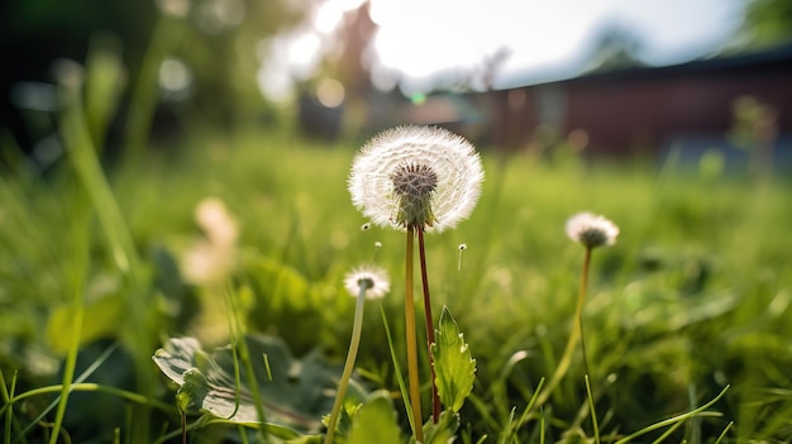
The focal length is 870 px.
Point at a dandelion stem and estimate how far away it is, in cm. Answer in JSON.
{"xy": [428, 320], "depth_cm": 27.4}
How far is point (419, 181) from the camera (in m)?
0.265
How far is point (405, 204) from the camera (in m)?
0.260
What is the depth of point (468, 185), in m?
0.273
